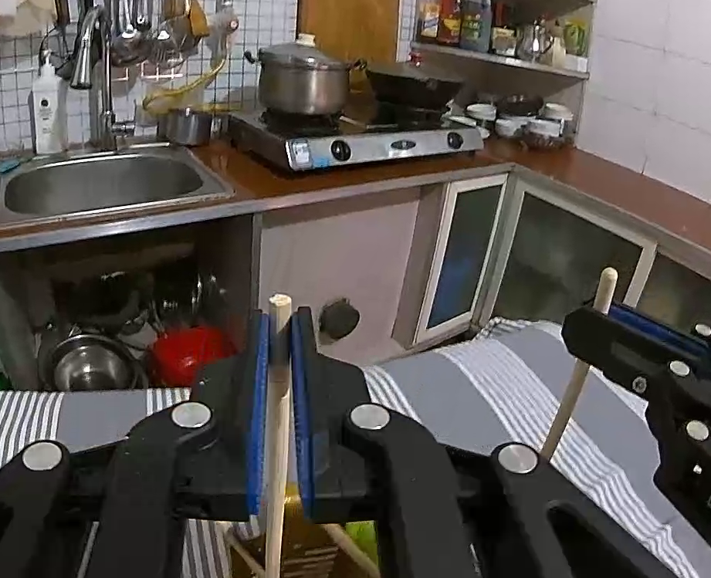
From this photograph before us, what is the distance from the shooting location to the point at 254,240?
0.996 meters

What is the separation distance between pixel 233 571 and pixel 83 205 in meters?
0.931

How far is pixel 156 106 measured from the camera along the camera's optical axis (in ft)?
3.895

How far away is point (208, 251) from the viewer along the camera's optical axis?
3.947 feet

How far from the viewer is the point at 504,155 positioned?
4.965 feet

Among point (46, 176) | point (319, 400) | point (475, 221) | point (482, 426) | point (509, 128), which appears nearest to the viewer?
point (319, 400)

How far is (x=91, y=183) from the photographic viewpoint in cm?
97.4

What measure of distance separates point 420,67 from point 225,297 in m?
0.888

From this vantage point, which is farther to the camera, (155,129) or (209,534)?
(155,129)

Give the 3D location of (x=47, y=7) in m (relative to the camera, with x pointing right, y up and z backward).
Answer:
(-0.730, 0.663, -0.819)

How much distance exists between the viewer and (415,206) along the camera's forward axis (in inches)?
53.63

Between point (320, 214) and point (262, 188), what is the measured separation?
0.186m

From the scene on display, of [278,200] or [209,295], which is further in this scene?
[209,295]

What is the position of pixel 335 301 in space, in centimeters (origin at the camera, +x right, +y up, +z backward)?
(-5.6, -3.5, -135.4)

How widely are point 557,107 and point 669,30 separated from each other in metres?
0.596

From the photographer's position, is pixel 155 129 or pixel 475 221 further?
pixel 475 221

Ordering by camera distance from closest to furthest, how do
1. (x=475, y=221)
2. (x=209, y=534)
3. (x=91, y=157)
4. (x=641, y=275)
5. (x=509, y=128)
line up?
1. (x=209, y=534)
2. (x=91, y=157)
3. (x=641, y=275)
4. (x=475, y=221)
5. (x=509, y=128)

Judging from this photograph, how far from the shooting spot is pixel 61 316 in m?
1.250

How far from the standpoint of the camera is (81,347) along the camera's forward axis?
3.510 ft

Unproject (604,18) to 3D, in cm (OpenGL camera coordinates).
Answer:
(105.7, 100.3, -149.8)

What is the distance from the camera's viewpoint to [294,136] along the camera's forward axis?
3.505ft

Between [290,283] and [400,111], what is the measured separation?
2.028 ft

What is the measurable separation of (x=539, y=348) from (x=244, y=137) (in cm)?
93.4
